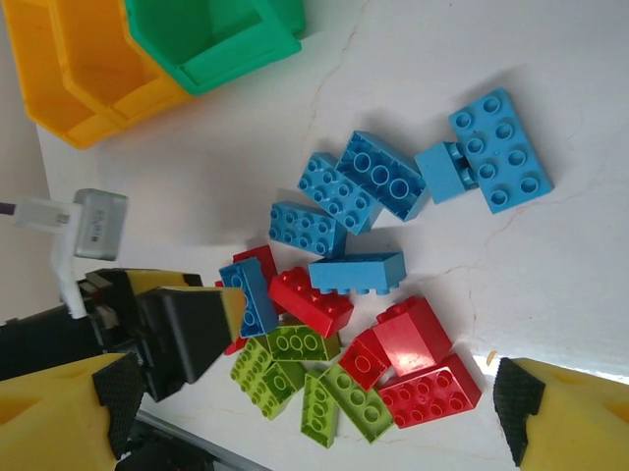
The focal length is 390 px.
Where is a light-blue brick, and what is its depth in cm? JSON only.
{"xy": [512, 179], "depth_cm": 21.0}
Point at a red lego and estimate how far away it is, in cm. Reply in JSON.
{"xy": [418, 397], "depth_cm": 26.8}
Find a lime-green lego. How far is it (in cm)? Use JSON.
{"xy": [366, 409], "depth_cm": 30.3}
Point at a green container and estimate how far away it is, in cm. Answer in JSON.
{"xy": [248, 33], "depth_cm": 27.0}
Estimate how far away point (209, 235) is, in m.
0.404
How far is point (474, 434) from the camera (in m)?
0.267
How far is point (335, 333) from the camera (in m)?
0.318
